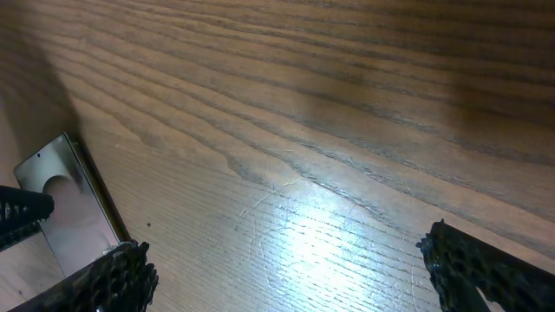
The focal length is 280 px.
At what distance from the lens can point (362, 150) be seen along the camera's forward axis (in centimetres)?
14.9

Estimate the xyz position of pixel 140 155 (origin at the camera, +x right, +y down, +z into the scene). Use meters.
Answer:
(-0.104, 0.001, 0.218)

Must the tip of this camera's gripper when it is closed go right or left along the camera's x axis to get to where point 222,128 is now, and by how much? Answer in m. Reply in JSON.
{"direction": "left", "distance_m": 0.034}

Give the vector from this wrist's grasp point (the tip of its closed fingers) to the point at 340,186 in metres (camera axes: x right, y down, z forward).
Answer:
(0.037, -0.017, 0.062)

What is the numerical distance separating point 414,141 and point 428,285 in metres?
0.08

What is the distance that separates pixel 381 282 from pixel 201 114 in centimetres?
14.9

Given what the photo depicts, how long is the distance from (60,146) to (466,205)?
11.81 inches

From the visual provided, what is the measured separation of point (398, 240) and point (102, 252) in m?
0.24

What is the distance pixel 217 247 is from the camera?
7.93 inches

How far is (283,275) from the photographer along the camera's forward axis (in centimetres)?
18.2

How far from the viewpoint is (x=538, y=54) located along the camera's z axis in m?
0.11

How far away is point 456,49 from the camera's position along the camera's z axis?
125mm

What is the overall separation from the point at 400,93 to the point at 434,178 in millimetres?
45

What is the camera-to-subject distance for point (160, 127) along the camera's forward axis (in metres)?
0.20

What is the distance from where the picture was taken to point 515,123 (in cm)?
12.0

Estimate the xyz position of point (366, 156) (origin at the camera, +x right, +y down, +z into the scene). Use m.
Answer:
(0.048, 0.001, 0.149)

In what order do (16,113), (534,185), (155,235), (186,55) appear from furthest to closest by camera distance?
1. (16,113)
2. (155,235)
3. (186,55)
4. (534,185)

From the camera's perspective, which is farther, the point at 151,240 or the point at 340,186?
the point at 151,240

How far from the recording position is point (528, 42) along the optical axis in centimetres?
11.4

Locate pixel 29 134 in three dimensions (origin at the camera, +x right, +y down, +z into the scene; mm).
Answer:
(-247, -20, 280)

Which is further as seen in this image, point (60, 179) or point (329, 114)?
point (60, 179)

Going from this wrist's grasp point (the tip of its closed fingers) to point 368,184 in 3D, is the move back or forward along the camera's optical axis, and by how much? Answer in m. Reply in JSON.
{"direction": "forward", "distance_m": 0.056}

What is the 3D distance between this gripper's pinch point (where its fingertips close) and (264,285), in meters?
0.11

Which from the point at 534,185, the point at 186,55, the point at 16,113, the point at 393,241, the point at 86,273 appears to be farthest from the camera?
the point at 16,113

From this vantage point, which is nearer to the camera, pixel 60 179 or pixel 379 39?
pixel 379 39

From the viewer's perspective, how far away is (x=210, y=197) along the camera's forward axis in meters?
0.20

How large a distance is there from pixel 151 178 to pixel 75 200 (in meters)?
0.09
